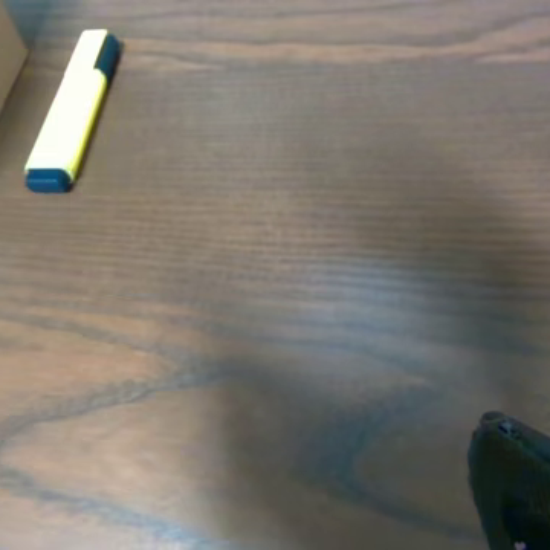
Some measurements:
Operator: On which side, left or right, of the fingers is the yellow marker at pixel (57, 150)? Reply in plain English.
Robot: The side of the gripper that the yellow marker is on is the left.
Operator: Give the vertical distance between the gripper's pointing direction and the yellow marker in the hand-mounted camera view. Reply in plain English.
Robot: In the eye-in-hand camera, the up/down gap between the gripper's aim and the yellow marker is 21 millimeters up.
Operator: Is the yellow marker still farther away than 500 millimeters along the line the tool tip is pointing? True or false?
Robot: false
